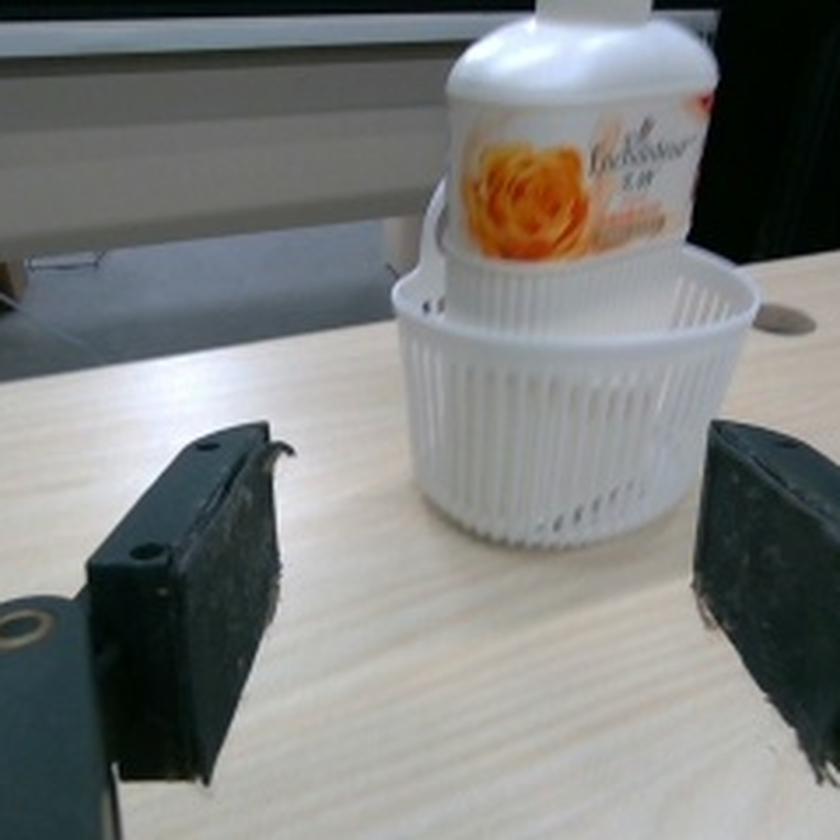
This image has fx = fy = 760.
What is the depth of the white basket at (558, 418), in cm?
29.1
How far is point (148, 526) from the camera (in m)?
0.076
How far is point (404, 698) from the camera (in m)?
0.248
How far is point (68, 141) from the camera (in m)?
1.355
